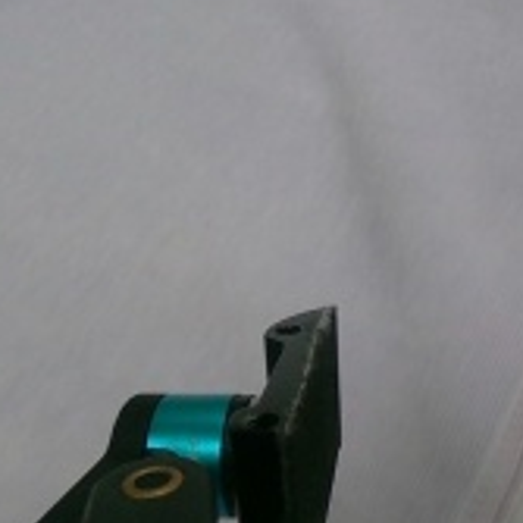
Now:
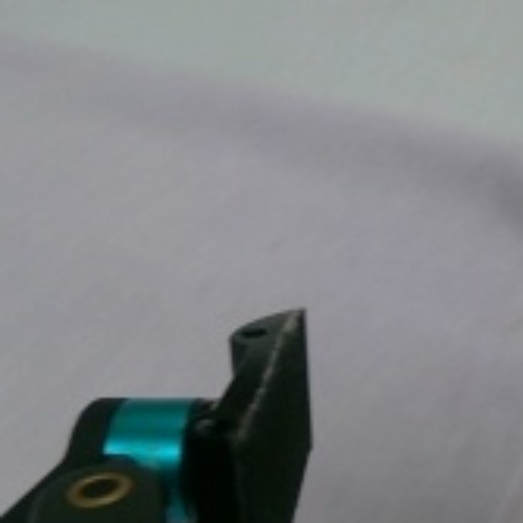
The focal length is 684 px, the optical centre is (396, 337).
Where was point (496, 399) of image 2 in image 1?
out of view
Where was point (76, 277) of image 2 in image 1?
[274, 3]
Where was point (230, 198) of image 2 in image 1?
out of view
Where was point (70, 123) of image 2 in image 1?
out of view
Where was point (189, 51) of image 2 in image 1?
out of view
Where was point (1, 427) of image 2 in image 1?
[234, 97]
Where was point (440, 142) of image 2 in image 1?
out of view
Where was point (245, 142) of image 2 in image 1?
out of view
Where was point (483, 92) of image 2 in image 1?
out of view
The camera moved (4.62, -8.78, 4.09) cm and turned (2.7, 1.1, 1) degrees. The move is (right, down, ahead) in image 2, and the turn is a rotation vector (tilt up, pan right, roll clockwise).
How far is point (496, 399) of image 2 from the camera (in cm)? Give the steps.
In image 1: out of view, so can't triangulate
Depth ≈ 16.5 cm
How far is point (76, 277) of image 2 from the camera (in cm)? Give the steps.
In image 1: (274, 3)
Lens distortion: small
Without the rotation = (274, 3) rotated by (-2.7, -1.1, -1) degrees = (258, 43)
Shift in y = 43 - 277 = -234 px
Pixels from centre = 43 - 337 = -294 px
Depth = (focal length * move down - pixels from centre * move ahead) / shift = (684 * (-8.78) - (-294) * 4.09) / (-234) = (-6005.52 - (-1202.46)) / (-234) = -4803.06 / (-234) = 20.5 cm
